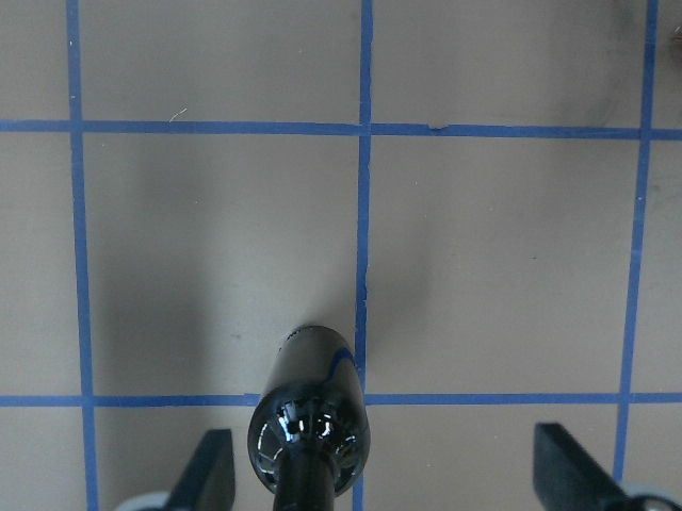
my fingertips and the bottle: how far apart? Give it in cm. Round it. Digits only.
12
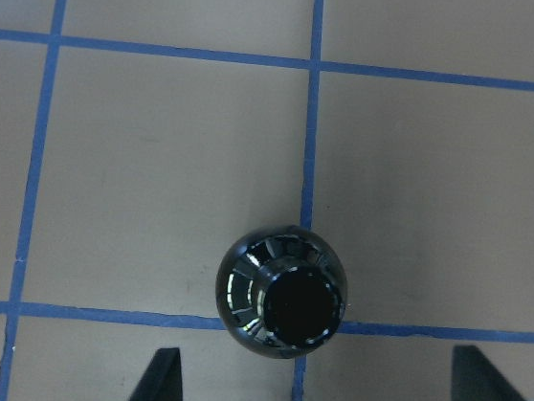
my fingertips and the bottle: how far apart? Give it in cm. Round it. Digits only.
4
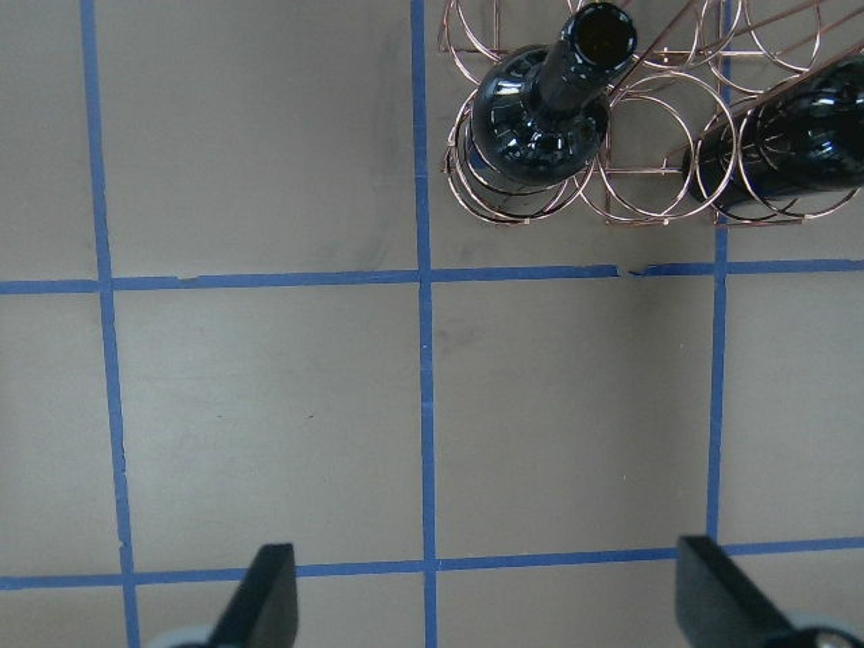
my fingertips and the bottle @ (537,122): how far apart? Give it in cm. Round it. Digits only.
21
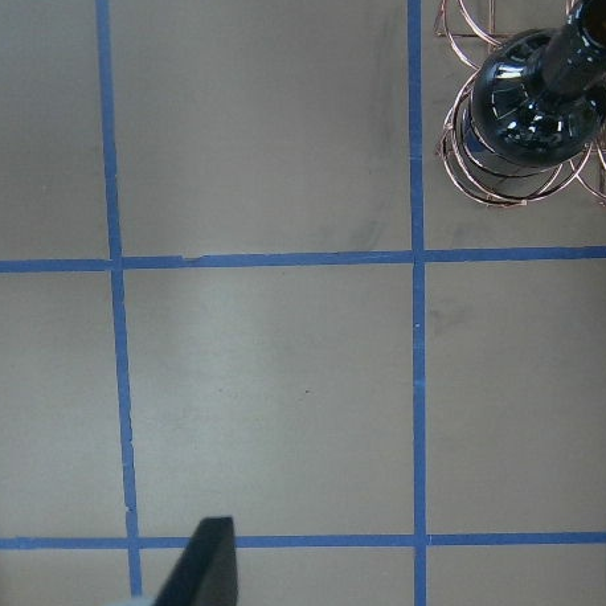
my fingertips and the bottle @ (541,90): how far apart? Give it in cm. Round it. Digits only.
21
